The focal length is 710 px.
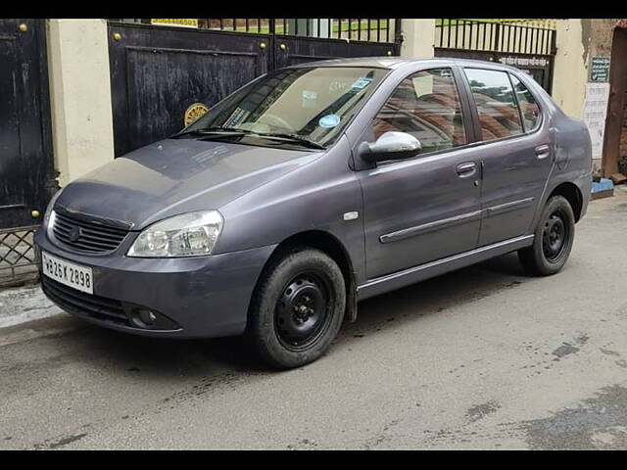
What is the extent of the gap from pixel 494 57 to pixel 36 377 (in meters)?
8.31

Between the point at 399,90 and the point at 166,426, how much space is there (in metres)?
2.52

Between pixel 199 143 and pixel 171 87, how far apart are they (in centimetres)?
248

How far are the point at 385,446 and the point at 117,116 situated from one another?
4453mm

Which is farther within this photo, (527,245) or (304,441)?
(527,245)

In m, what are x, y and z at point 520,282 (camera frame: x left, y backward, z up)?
(-1.68, -5.78, -0.39)

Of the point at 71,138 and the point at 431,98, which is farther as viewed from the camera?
the point at 71,138

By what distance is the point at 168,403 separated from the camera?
355 cm

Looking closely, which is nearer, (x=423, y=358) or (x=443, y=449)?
(x=443, y=449)

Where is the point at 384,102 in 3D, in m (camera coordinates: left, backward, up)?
(-0.44, -4.43, 0.82)

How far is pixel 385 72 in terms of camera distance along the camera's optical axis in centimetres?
458

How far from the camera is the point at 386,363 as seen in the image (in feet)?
13.4

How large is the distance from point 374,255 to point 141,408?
1610 mm

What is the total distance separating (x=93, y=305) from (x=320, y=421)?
53.1 inches

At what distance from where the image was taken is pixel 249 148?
13.9 feet

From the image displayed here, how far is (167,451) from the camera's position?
308cm

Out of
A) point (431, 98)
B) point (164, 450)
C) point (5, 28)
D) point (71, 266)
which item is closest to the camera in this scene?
point (164, 450)

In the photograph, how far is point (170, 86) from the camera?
22.1 feet

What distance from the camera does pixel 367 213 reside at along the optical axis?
417 cm

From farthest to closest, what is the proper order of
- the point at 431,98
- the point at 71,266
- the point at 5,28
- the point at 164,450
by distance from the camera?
the point at 5,28, the point at 431,98, the point at 71,266, the point at 164,450

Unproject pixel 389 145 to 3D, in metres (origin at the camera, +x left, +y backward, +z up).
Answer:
(-0.44, -4.15, 0.52)

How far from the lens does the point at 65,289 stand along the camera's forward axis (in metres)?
3.91

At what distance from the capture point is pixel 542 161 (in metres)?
5.48
